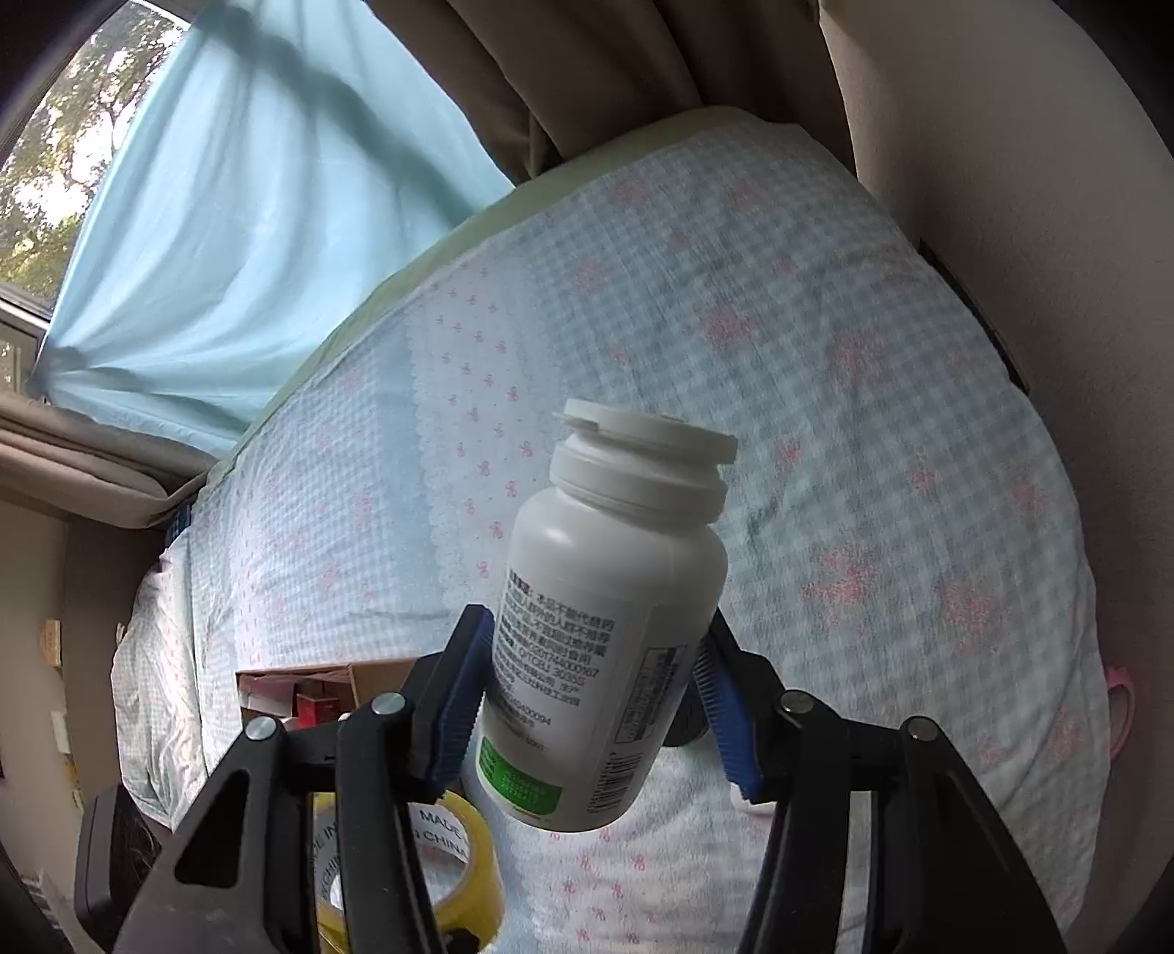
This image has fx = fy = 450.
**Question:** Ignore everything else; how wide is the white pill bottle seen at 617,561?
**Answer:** 4.0 centimetres.

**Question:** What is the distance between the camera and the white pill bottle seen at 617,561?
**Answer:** 7.6 centimetres.

